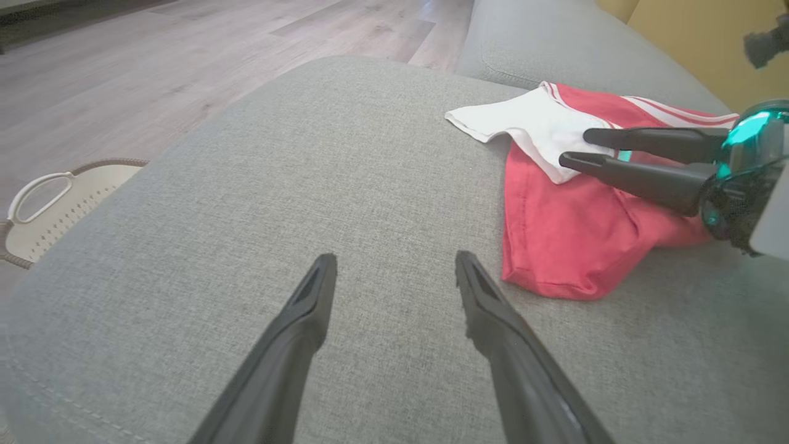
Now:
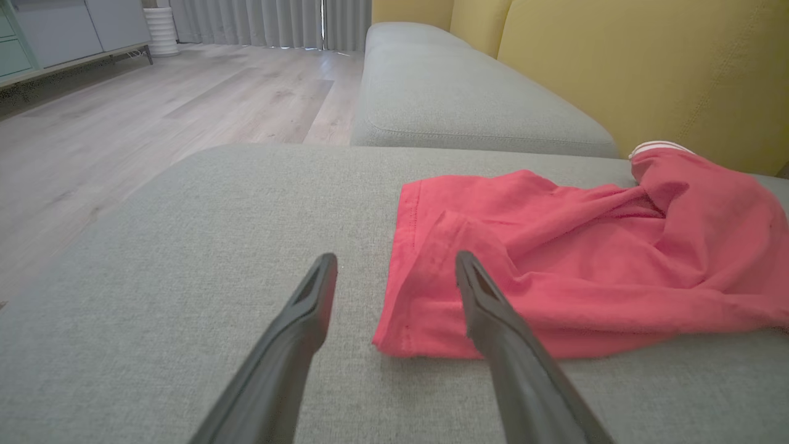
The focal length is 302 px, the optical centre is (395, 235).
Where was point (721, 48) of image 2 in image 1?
out of view
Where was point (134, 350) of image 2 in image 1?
[297, 186]
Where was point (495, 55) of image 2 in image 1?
[626, 20]
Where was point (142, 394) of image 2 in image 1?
[306, 216]
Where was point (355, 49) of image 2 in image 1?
out of view
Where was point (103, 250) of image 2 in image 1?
[261, 113]
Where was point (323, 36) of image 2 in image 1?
out of view
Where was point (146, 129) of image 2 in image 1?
[254, 41]
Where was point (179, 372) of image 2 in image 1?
[334, 208]
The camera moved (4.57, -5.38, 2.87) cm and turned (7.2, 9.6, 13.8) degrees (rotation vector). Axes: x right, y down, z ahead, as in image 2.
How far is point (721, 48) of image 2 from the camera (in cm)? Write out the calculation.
Match in image 1: out of view, so can't triangulate
Estimated depth: about 46.5 cm
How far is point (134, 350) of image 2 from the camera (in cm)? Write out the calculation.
Match in image 1: (297, 186)
Lens distortion: too large to triangulate
Estimated depth: about 16.7 cm
